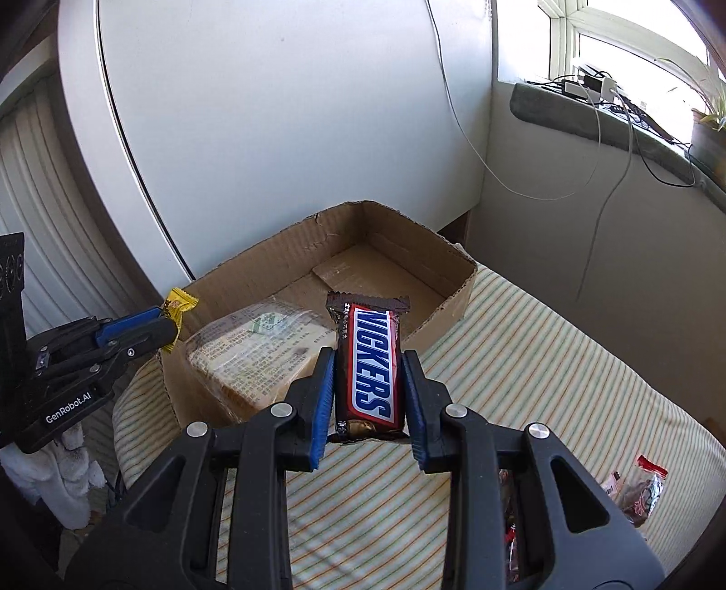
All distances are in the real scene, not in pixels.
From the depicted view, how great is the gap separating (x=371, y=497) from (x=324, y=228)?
26.6 centimetres

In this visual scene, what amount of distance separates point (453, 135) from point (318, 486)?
1.769 feet

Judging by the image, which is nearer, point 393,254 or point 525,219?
point 393,254

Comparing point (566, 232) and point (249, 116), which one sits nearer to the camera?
point (249, 116)

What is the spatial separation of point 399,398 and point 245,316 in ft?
0.49

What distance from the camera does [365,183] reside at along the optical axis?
0.37 meters

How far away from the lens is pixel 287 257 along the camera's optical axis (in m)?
0.29

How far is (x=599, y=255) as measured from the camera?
1.391 feet

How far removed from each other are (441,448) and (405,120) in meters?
0.41

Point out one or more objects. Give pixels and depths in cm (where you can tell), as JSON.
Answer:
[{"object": "clear-wrapped packet", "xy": [254, 350]}, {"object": "striped cloth", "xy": [545, 363], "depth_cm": 21.1}, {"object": "cardboard box", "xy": [282, 272], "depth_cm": 29.4}]

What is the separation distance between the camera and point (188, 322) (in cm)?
24.2

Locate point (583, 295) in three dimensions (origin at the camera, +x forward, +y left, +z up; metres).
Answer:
(0.492, -0.497, -0.023)

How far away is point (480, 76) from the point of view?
39.3cm

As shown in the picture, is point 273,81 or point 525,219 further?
point 525,219

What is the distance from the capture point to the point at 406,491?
157 mm

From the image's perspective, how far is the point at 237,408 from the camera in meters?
0.14

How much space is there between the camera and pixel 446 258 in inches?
9.78

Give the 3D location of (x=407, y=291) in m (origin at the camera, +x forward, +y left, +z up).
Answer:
(0.285, -0.044, -0.006)
